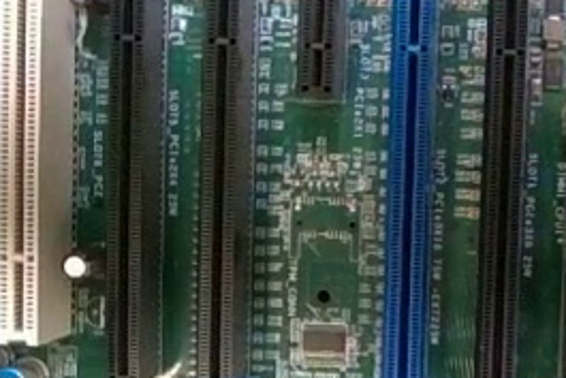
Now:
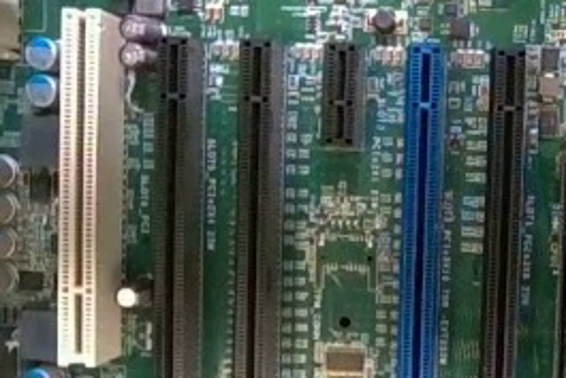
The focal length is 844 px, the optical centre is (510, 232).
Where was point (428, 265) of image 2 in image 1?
[417, 232]
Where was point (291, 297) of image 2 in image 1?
[263, 269]
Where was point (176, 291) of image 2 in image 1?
[131, 261]
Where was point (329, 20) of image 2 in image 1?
out of view
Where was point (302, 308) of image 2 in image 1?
[275, 281]
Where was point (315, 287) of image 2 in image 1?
[290, 257]
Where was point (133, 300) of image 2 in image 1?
[82, 270]
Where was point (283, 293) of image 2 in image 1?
[254, 264]
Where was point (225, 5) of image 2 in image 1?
out of view
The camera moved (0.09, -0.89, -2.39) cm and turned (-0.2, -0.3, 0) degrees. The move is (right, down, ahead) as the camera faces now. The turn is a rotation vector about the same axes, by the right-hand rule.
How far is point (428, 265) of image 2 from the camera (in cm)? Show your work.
Same point in image 1: (417, 232)
Lens distortion: small
Without the rotation = (417, 232) rotated by (0.2, 0.3, 0) degrees = (421, 229)
Parallax in y = 229 - 265 = -36 px
Pixels from centre = 229 - 232 = -3 px
Depth = (focal length · move down - pixels from centre · move ahead) / parallax = (844 · (-0.89) - (-3) · (-2.39)) / (-36) = (-751.16 - 7.17) / (-36) = -758.33 / (-36) = 21.1 cm
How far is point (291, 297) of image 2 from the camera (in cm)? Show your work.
Same point in image 1: (263, 269)
Lens distortion: small
Without the rotation = (263, 269) rotated by (0.2, 0.3, 0) degrees = (268, 266)
Parallax in y = 266 - 297 = -31 px
Pixels from centre = 266 - 232 = 34 px
Depth = (focal length · move down - pixels from centre · move ahead) / parallax = (844 · (-0.89) - 34 · (-2.39)) / (-31) = (-751.16 - (-81.26)) / (-31) = -669.9 / (-31) = 21.6 cm
